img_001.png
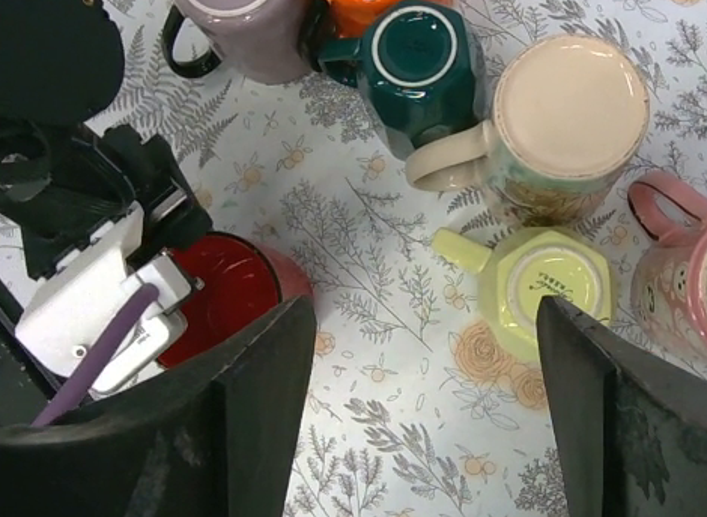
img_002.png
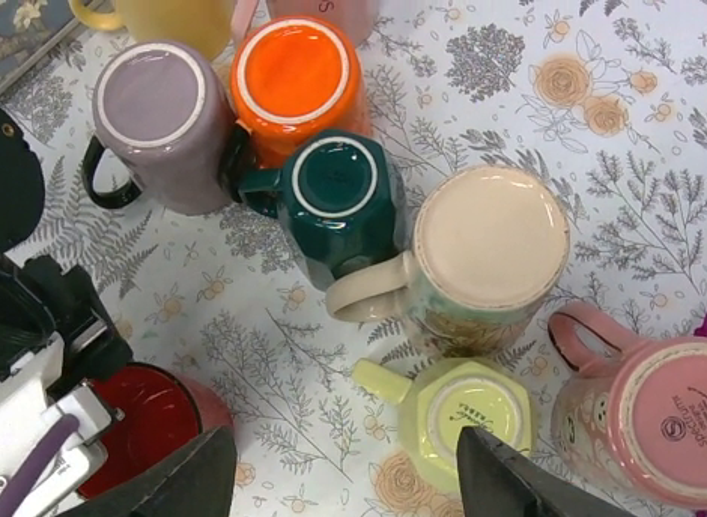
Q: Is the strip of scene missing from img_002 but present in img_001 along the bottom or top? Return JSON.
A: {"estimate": "bottom"}
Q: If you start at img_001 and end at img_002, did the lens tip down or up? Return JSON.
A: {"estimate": "up"}
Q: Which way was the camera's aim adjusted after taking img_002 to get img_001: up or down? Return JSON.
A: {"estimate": "down"}
